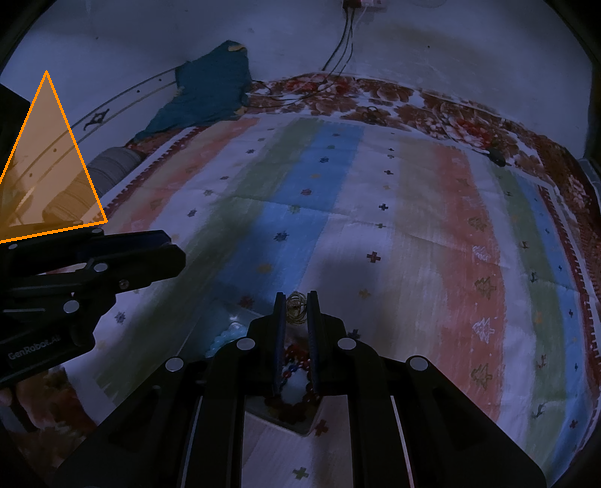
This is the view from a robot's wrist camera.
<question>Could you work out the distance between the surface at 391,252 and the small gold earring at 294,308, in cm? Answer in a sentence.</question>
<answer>The surface at 391,252 and the small gold earring at 294,308 are 23.5 centimeters apart.</answer>
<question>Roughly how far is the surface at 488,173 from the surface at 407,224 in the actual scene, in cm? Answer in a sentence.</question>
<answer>distance from the surface at 488,173 to the surface at 407,224 is roughly 37.5 centimeters</answer>
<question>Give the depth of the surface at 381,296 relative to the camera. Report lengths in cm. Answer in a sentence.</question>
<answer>From the viewpoint of this photo, the surface at 381,296 is 27.5 centimeters away.</answer>
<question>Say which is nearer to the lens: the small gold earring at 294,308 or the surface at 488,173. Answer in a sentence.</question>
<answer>Of the small gold earring at 294,308 and the surface at 488,173, nearest the camera position is the small gold earring at 294,308.</answer>
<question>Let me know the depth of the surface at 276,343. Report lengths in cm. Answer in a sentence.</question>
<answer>In camera coordinates, the surface at 276,343 has a depth of 8.1 centimeters.</answer>
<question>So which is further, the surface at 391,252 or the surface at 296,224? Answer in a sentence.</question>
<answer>Of the surface at 391,252 and the surface at 296,224, the one sitting further away is the surface at 296,224.</answer>
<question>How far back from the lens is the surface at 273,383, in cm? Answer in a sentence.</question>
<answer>The picture puts the surface at 273,383 at a depth of 6.5 centimeters.</answer>
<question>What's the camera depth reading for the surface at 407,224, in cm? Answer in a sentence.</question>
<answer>From the lens, the surface at 407,224 is about 34.4 centimeters away.</answer>
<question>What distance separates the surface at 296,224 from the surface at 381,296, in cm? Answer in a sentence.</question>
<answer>Measured in 3D, the distance from the surface at 296,224 to the surface at 381,296 is 17.2 centimeters.</answer>
